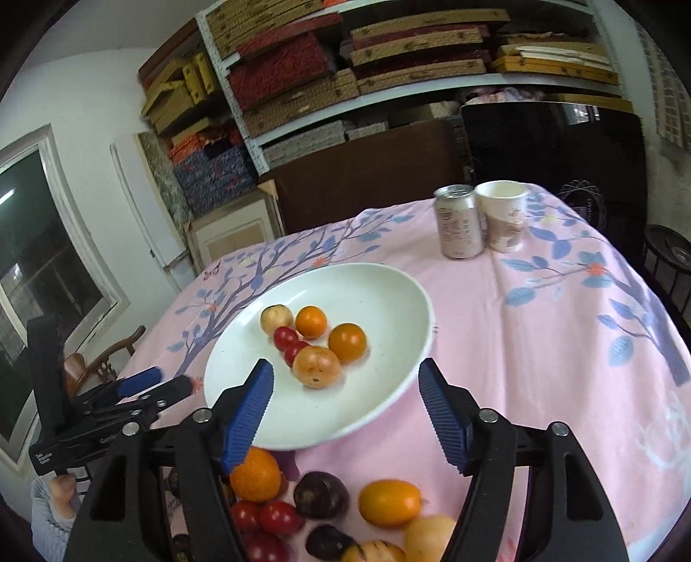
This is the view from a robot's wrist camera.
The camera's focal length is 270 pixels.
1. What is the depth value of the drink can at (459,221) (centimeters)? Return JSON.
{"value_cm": 30.6}
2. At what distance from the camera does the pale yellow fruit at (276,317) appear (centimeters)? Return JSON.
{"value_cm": 30.1}
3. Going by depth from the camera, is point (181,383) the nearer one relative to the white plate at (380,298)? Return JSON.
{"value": true}
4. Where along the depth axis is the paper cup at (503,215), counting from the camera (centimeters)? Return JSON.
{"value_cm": 27.9}
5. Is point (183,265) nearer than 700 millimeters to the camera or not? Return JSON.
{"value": false}
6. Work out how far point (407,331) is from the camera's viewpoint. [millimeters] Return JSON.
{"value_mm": 249}
